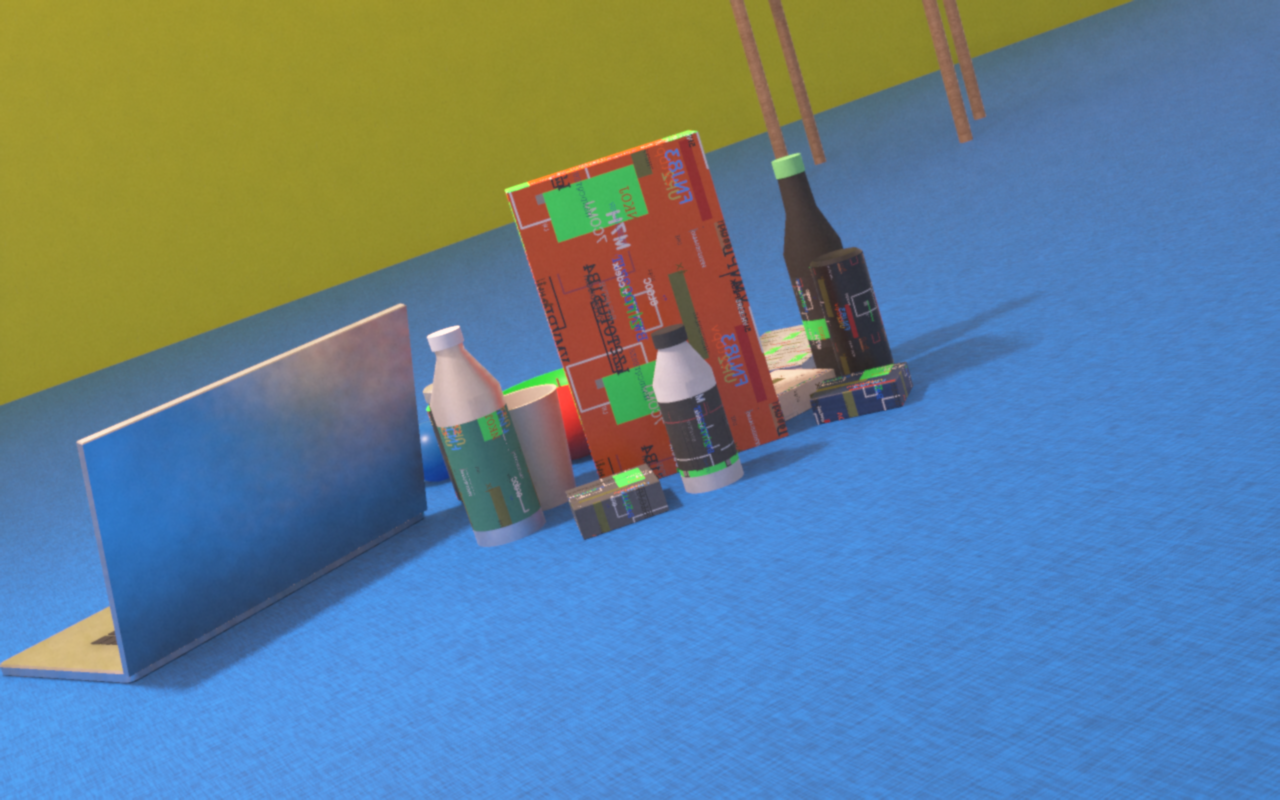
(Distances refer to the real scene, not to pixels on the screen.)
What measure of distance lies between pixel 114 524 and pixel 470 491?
302 millimetres

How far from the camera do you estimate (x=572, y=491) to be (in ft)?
4.667

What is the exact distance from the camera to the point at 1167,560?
3.126 ft

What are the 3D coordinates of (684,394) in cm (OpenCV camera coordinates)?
(3.8, -0.5, 137.6)

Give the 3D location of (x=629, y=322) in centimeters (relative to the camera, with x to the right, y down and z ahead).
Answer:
(-0.9, -7.0, 145.6)

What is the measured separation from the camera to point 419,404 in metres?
2.275

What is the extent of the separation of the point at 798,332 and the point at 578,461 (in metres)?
0.359

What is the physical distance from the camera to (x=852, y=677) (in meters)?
0.930

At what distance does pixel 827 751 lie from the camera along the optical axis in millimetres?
849

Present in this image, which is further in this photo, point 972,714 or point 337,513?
point 337,513

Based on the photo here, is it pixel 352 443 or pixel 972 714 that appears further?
pixel 352 443

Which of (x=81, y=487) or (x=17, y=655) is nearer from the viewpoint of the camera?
(x=17, y=655)

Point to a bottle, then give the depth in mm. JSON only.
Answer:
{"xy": [693, 414], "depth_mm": 1380}

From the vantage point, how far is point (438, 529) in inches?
61.30

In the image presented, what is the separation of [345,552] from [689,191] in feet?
1.556

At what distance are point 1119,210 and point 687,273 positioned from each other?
847 millimetres

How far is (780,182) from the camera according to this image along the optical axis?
160.2 centimetres

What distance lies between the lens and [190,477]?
1367 millimetres
